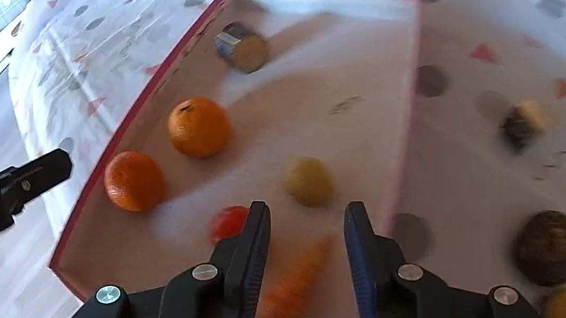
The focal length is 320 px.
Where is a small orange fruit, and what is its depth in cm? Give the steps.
Position in the image: (198, 124)
Opposite edges: (188, 99), (209, 156)
Apparent size = √((209 − 188)² + (156 − 99)²) = 61 px
True size ≈ 4.0 cm
Distance from the camera = focal length × true size ÷ apparent size = 320 × 4.0 ÷ 61 = 21.0 cm
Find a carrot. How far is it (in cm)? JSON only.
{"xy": [282, 306], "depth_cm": 13.8}
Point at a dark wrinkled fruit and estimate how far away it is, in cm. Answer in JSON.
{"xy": [545, 249], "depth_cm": 13.3}
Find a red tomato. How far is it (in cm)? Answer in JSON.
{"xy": [227, 223], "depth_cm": 16.7}
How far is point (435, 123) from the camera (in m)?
0.212
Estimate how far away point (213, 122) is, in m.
0.203
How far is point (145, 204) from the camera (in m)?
0.185
